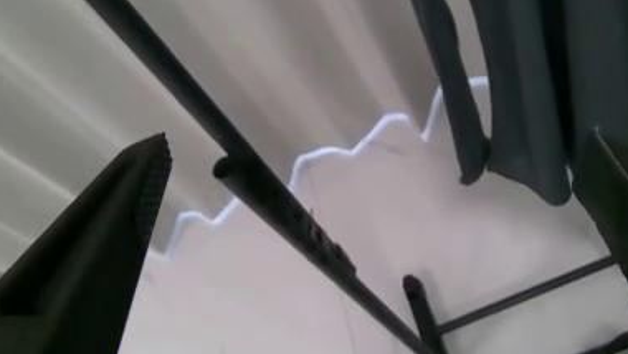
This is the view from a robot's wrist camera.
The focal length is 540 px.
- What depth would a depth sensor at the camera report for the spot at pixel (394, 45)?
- Somewhere near 45.9 in.
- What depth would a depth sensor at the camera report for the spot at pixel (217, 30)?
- Somewhere near 44.1 in.
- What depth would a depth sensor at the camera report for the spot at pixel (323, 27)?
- Somewhere near 45.8 in.
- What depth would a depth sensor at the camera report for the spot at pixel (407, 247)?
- Somewhere near 47.1 in.
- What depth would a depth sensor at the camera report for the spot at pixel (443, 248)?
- Somewhere near 45.4 in.
